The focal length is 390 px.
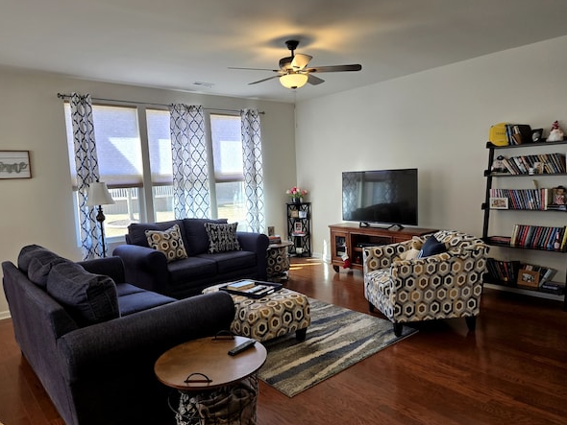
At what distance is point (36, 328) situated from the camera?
7.84 feet

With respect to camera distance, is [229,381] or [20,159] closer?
[229,381]

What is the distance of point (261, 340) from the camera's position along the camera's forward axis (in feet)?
10.2

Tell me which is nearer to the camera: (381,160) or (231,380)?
(231,380)

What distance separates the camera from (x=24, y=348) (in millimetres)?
3072

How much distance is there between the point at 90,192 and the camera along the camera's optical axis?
438 centimetres

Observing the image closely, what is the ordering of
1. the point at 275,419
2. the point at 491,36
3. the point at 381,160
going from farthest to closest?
1. the point at 381,160
2. the point at 491,36
3. the point at 275,419

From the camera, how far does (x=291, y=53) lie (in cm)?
391

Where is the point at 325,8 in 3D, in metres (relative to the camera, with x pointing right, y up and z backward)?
(0.32, 1.56, -2.97)

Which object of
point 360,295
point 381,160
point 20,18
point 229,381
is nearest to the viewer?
point 229,381

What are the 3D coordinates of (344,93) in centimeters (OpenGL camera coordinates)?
(95, 184, -603)

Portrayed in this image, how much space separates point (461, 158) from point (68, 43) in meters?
4.37

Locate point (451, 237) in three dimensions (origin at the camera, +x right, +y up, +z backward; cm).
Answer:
(157, -23, -364)

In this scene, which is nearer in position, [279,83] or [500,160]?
[500,160]

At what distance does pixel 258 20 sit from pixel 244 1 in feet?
1.17

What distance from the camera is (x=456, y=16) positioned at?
322cm

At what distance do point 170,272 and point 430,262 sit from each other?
8.64ft

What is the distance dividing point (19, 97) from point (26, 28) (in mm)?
1500

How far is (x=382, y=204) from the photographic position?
17.2 feet

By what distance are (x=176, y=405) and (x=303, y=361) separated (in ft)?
3.37

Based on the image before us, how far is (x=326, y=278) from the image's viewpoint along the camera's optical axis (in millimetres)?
5404

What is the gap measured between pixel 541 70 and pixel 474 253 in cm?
224

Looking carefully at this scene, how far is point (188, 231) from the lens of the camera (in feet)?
16.8
